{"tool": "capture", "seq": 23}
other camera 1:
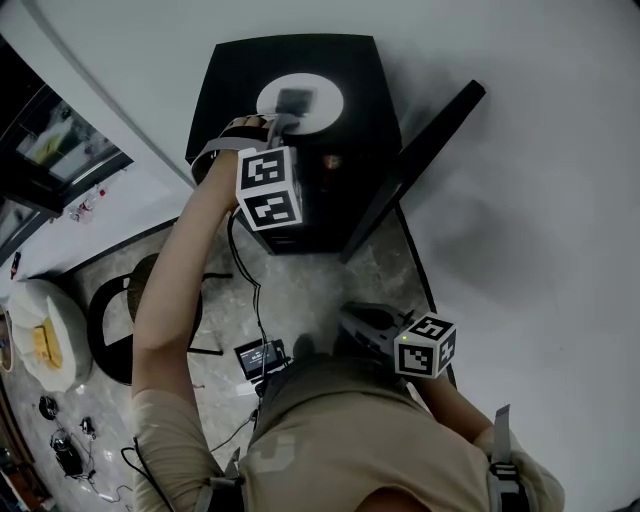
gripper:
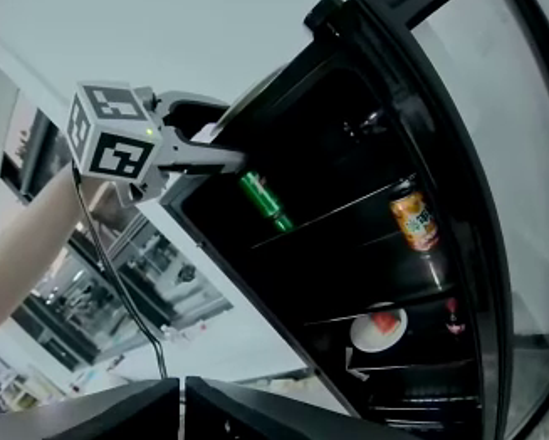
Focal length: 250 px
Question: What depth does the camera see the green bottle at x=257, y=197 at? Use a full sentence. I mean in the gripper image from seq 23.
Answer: The range from the camera to the green bottle at x=257, y=197 is 495 millimeters.

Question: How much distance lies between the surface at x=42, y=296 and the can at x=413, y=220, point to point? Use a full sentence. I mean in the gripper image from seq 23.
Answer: The distance of the surface at x=42, y=296 from the can at x=413, y=220 is about 2784 millimeters.

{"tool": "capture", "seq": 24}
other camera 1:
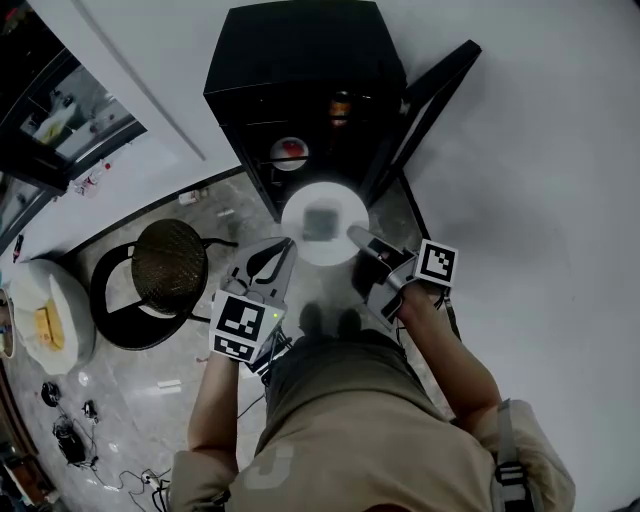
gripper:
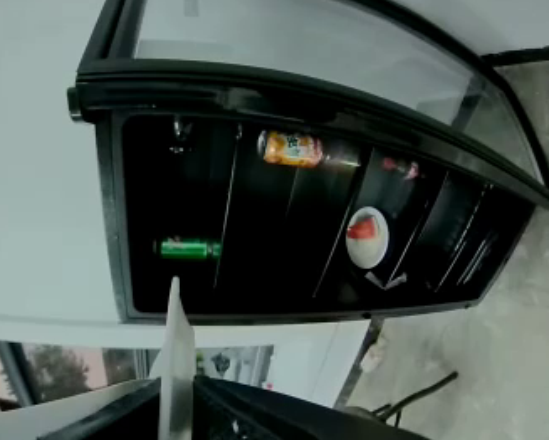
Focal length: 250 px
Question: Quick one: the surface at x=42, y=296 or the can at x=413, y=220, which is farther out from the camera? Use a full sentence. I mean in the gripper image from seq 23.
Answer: Measured from the camera, the farther of the can at x=413, y=220 and the surface at x=42, y=296 is the surface at x=42, y=296.

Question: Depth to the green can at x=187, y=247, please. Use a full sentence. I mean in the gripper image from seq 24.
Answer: Measured from the camera, the green can at x=187, y=247 is 473 millimeters away.

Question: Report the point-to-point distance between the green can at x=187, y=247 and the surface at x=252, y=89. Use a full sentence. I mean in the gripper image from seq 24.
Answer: The real-world distance between the green can at x=187, y=247 and the surface at x=252, y=89 is approximately 335 millimeters.

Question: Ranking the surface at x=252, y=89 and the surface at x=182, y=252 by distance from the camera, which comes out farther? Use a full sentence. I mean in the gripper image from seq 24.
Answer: Seen from the camera, of the surface at x=252, y=89 and the surface at x=182, y=252 the further one is the surface at x=182, y=252.

